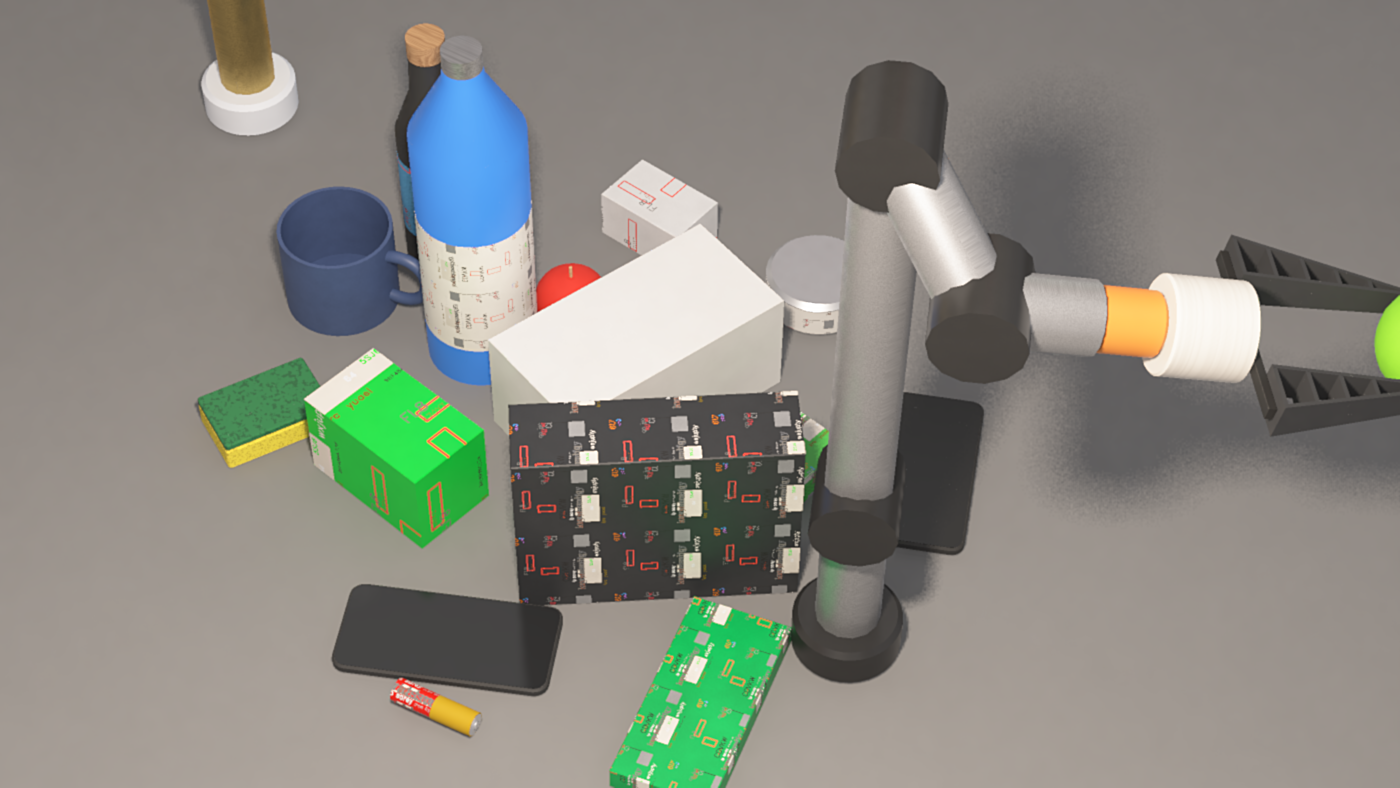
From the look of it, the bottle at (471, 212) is 6.4 feet from the camera.
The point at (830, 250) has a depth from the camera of 7.1 feet.
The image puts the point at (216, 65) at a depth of 7.5 feet.
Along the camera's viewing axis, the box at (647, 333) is 6.6 feet out.
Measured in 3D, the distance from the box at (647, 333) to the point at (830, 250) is 0.7 feet.
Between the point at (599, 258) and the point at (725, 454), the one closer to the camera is the point at (725, 454).
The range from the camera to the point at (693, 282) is 6.7 feet.
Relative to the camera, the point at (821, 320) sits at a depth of 7.0 feet.
